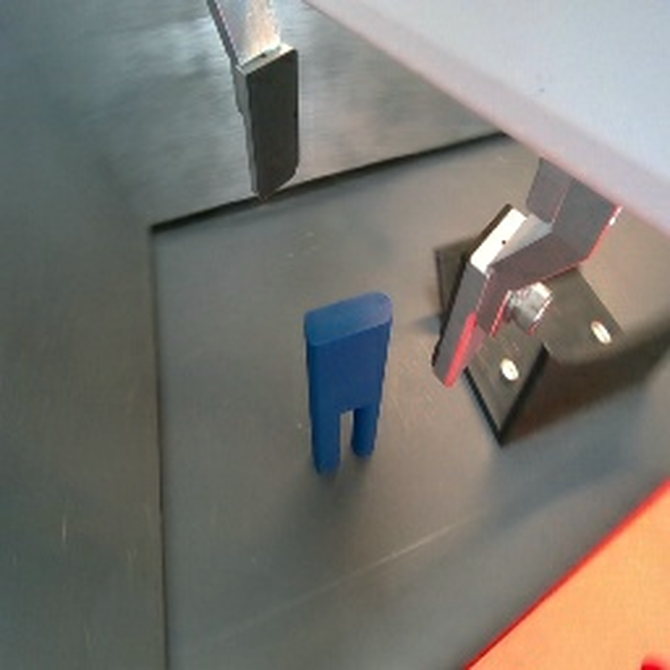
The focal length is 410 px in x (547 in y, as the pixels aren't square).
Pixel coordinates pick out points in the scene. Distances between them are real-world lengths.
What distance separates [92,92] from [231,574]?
0.30m

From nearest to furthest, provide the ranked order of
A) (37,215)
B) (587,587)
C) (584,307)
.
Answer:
(587,587)
(37,215)
(584,307)

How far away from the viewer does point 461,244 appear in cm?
29.4

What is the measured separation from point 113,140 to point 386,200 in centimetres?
23.4

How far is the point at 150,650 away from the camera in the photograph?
196 mm

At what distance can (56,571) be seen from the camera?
0.596 feet

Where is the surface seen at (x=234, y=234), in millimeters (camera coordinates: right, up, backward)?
(-80, 67, -354)

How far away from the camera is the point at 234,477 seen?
0.25 metres

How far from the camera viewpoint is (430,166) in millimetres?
396

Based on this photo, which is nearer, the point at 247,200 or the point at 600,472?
the point at 600,472

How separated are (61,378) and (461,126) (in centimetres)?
37.1

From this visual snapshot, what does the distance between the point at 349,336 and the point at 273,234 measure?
0.647ft

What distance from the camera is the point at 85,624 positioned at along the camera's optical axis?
0.18 metres

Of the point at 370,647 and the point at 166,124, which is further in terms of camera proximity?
the point at 166,124

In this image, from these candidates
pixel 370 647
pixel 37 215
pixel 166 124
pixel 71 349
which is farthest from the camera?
pixel 166 124

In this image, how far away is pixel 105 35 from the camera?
1.075ft

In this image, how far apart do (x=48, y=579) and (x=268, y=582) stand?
0.10 meters

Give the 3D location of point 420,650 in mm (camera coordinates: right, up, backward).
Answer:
(47, -120, -207)

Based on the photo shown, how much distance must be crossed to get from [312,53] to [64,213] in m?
0.23

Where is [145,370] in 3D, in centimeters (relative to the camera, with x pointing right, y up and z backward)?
(-12.1, -1.6, -27.2)

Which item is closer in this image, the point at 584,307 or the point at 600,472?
the point at 600,472

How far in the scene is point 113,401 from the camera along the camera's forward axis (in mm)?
243

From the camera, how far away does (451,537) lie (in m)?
0.23
